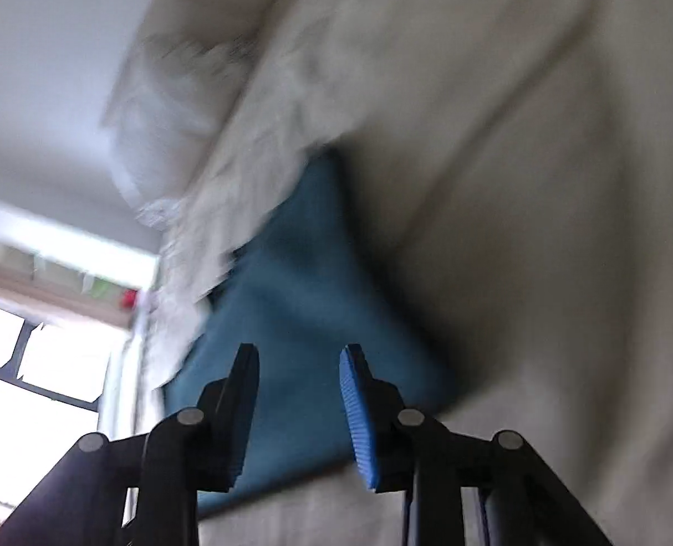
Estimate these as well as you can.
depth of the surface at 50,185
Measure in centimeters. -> 170.7 cm.
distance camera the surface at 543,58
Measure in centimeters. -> 13.4 cm.
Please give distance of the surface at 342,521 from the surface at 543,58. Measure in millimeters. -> 277 mm.
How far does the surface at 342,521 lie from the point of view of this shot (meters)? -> 0.154 m.
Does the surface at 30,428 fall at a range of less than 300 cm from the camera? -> Yes.
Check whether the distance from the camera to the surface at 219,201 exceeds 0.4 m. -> Yes.
